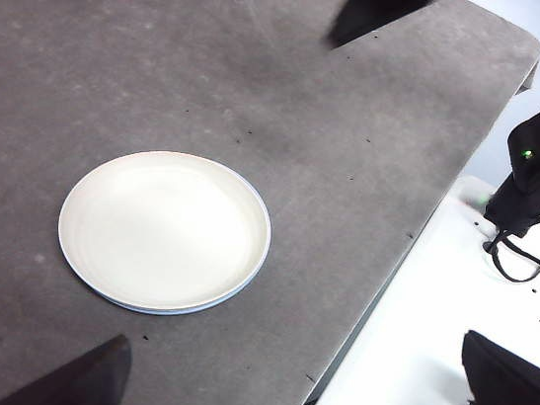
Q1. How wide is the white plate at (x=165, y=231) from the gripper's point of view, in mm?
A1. 209 mm

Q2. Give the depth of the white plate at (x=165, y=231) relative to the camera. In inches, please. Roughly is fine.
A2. 19 in

